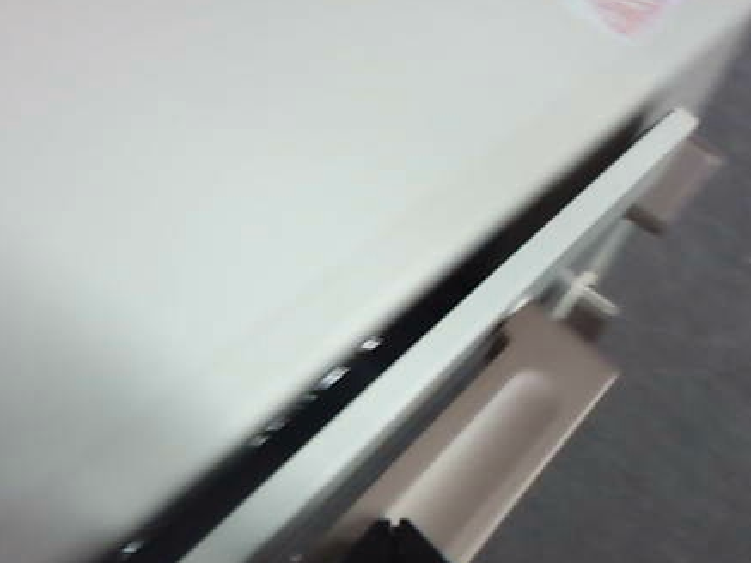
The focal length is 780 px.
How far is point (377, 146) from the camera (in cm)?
16.4
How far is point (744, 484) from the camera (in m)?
0.380
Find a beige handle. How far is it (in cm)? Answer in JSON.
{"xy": [464, 474], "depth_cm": 14.6}
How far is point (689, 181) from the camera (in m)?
0.257
